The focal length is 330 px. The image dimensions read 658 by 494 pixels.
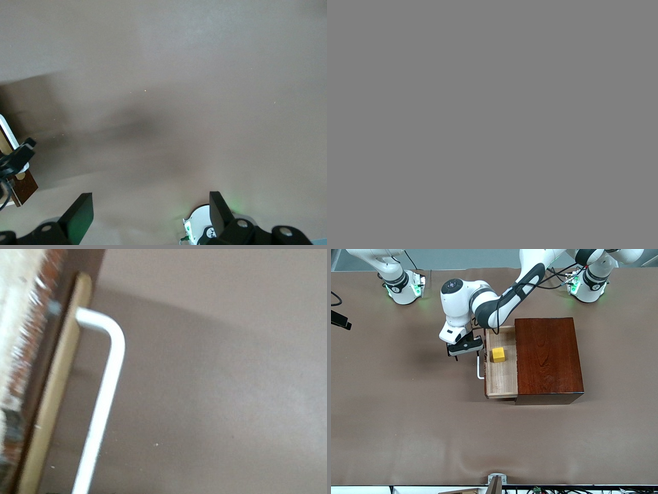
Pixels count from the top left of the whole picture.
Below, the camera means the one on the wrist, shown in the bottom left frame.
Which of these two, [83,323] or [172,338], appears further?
[172,338]

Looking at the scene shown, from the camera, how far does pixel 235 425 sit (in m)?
0.325

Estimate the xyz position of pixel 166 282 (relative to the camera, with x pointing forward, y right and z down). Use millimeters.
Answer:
(347, 3, -91)

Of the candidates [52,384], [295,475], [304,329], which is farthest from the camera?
[304,329]

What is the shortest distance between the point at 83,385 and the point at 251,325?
181mm

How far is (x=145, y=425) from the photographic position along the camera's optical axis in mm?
326

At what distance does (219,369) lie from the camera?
13.14 inches

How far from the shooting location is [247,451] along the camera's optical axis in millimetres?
321

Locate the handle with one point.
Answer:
(103, 401)

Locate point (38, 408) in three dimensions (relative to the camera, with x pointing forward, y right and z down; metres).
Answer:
(0.164, -0.061, 0.018)

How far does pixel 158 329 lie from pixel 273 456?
172 millimetres

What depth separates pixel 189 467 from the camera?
0.319m

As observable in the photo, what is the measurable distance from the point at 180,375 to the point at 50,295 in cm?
19.7

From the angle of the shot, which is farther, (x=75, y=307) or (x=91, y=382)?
(x=91, y=382)

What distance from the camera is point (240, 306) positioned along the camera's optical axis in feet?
1.127

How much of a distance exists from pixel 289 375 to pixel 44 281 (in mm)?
260

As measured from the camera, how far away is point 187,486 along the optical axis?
1.038 ft

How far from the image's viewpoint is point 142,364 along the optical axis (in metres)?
0.335
